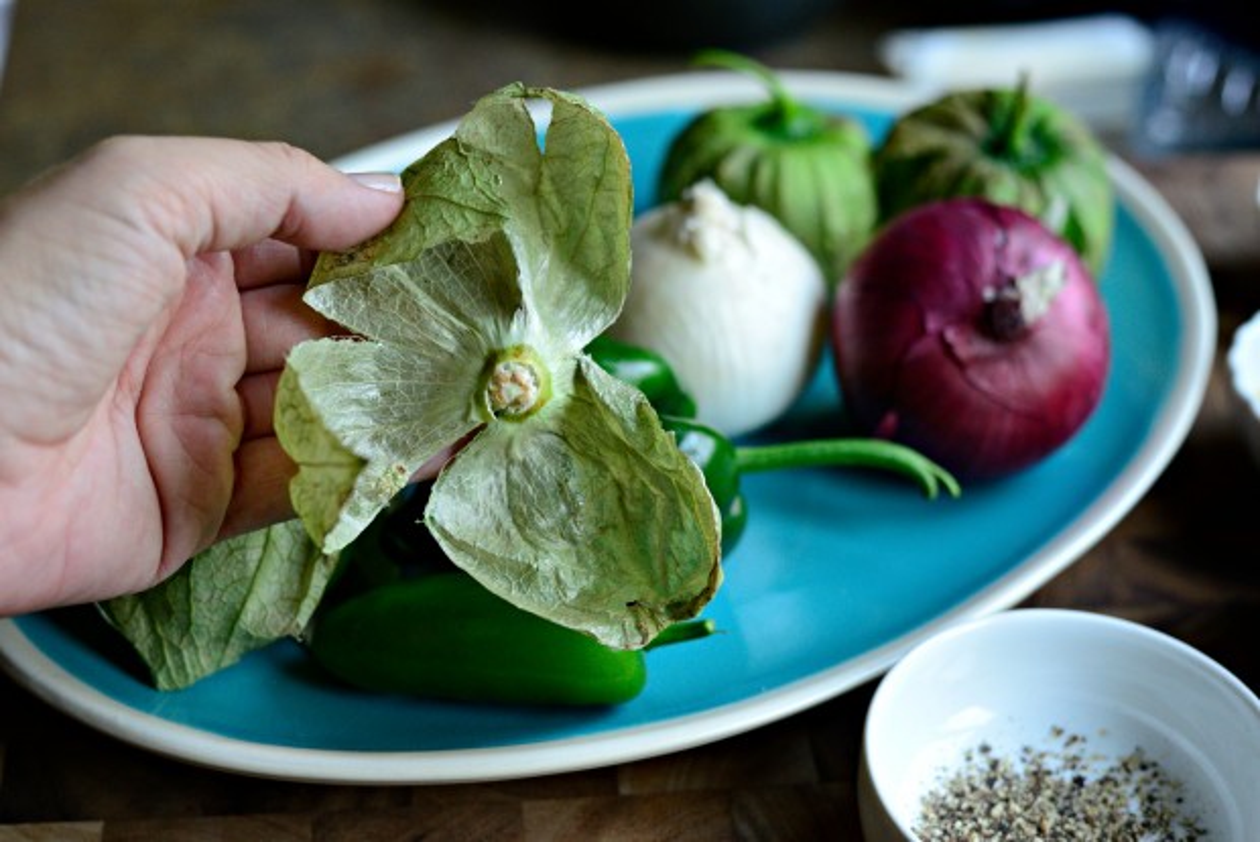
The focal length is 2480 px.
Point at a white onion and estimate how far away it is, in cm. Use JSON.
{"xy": [726, 306], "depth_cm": 62.1}
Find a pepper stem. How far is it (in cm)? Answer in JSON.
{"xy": [850, 460], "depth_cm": 60.6}
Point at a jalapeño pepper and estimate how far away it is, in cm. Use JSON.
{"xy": [474, 645], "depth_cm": 55.0}
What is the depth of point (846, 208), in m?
0.67
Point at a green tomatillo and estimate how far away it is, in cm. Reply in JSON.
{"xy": [781, 165], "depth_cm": 66.4}
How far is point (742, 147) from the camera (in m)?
0.67
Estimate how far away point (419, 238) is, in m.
0.52
